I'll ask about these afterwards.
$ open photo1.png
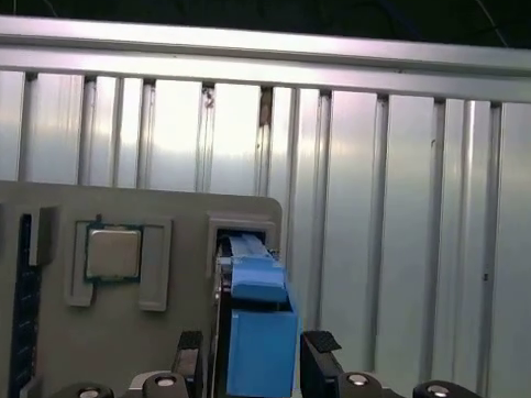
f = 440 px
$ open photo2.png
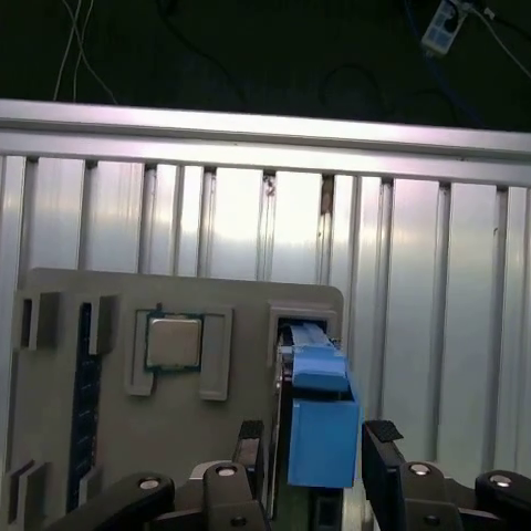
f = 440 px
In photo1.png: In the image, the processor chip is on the left.
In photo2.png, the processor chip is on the left.
